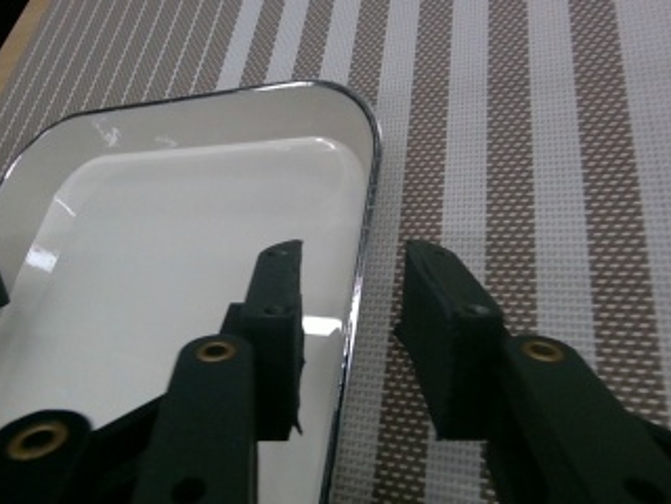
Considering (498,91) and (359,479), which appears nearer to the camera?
(359,479)

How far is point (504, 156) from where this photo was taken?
125 mm

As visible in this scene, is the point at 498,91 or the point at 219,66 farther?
the point at 219,66

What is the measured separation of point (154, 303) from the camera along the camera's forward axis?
0.474 ft

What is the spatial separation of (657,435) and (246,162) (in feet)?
0.43

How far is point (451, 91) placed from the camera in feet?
0.46

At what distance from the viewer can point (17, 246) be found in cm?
17.2

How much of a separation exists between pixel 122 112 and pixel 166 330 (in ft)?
0.28

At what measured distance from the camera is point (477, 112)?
13.4cm

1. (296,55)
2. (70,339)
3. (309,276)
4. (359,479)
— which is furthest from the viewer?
(296,55)

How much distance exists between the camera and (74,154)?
0.595 feet

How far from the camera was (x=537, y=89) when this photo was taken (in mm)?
131

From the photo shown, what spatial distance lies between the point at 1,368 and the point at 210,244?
9.0 cm

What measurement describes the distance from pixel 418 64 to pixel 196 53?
0.10 m

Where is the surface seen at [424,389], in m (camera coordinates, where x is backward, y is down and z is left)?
(-0.080, 0.024, -0.015)

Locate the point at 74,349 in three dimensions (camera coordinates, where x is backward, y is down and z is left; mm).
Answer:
(-148, 33, 87)

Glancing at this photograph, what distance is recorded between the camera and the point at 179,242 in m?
0.15

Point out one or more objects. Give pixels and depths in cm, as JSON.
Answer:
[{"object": "placemat", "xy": [544, 166], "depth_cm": 12.1}]
